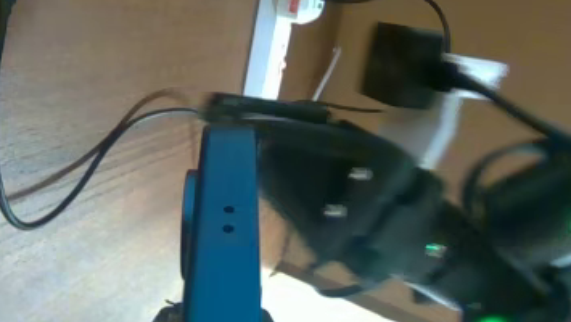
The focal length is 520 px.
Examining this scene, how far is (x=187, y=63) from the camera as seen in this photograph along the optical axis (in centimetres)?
44.8

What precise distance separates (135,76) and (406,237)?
225mm

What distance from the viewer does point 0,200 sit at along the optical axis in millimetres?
278

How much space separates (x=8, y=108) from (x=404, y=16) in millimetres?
745

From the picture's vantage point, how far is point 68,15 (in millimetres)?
292

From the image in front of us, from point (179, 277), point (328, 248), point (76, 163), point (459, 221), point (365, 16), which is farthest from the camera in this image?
point (365, 16)

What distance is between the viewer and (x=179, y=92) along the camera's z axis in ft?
1.463

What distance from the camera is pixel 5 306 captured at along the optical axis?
1.018 feet

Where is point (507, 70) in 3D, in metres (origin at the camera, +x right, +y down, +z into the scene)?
(0.343, -0.142, 0.856)

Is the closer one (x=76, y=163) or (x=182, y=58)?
(x=76, y=163)

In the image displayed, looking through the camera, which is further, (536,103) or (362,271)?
(536,103)

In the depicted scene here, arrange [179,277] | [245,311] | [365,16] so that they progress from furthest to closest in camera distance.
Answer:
[365,16] > [179,277] > [245,311]

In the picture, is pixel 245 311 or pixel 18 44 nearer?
pixel 245 311

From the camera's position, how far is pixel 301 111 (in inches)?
12.03

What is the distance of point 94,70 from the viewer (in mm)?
329

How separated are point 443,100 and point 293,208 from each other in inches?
3.89

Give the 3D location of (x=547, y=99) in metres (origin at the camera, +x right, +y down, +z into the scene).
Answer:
(0.397, -0.095, 0.845)

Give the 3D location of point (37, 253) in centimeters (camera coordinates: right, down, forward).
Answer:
(-16.2, 6.1, 32.5)

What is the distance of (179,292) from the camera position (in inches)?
22.84

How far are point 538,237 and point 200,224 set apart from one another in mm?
244

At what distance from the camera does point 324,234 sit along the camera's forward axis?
0.821 ft

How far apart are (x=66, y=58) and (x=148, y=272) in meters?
0.256

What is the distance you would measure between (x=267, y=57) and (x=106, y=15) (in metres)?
0.269
